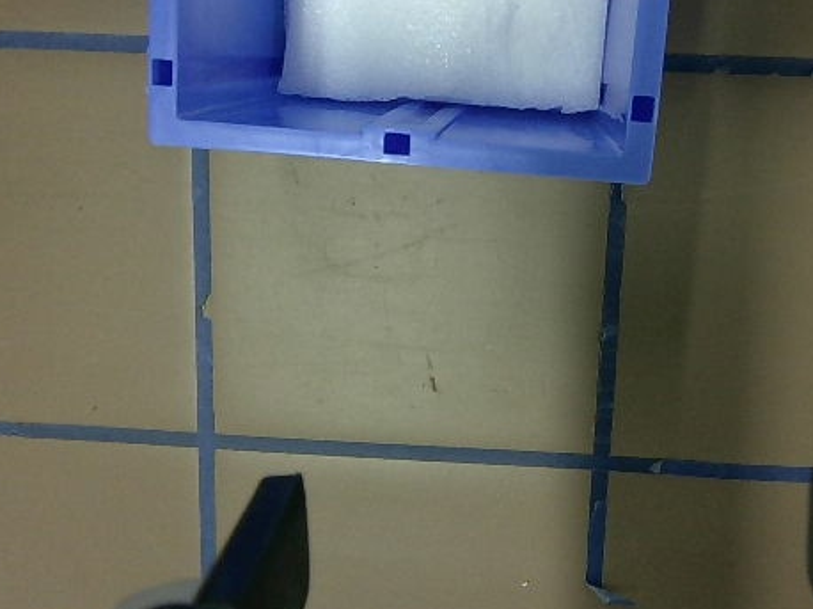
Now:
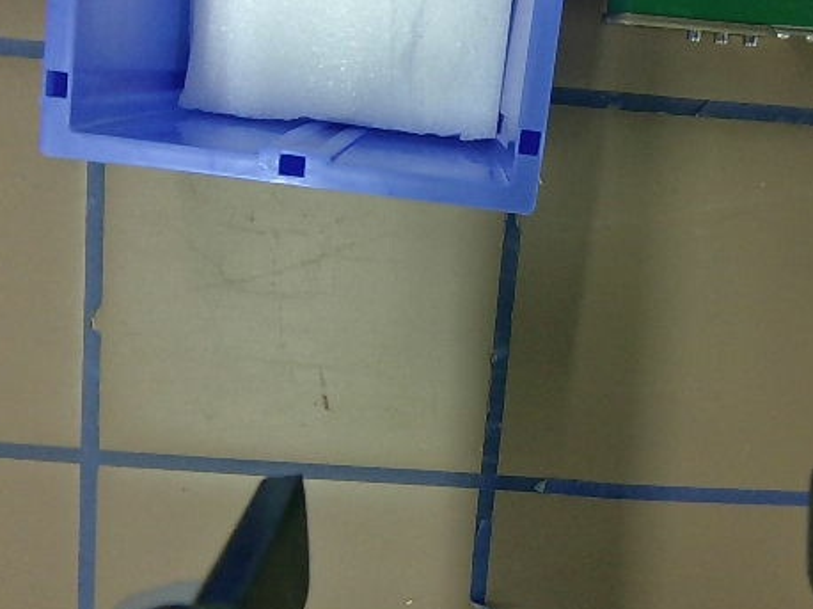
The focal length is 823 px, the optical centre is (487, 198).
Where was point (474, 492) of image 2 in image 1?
[587, 474]
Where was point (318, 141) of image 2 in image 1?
[419, 119]
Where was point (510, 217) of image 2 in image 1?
[616, 190]
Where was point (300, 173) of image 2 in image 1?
[405, 151]
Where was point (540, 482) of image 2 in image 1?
[655, 462]
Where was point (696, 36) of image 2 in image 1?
out of view
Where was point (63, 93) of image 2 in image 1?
[168, 81]
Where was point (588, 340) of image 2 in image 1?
[701, 316]
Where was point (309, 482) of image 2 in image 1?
[419, 465]
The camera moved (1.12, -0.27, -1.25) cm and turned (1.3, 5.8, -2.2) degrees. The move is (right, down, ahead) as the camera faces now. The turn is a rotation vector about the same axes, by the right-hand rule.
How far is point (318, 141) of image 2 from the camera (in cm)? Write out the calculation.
Same point in image 1: (419, 119)
Lens distortion: small
Without the rotation = (419, 119) rotated by (-1.3, -5.8, 2.2) degrees = (337, 133)
Disparity in x = 337 - 318 = 19 px
Pixels from centre = 337 - 487 = -150 px
Depth = (focal length * move right - pixels from centre * move ahead) / disparity = (823 * 1.12 - (-150) * (-1.25)) / 19 = (921.76 - 187.5) / 19 = 734.26 / 19 = 38.6 cm
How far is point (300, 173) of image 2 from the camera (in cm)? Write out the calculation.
Same point in image 1: (405, 151)
Lens distortion: small
Without the rotation = (405, 151) rotated by (-1.3, -5.8, 2.2) degrees = (321, 164)
Disparity in x = 321 - 300 = 21 px
Pixels from centre = 321 - 487 = -166 px
Depth = (focal length * move right - pixels from centre * move ahead) / disparity = (823 * 1.12 - (-166) * (-1.25)) / 21 = (921.76 - 207.5) / 21 = 714.26 / 21 = 34.0 cm
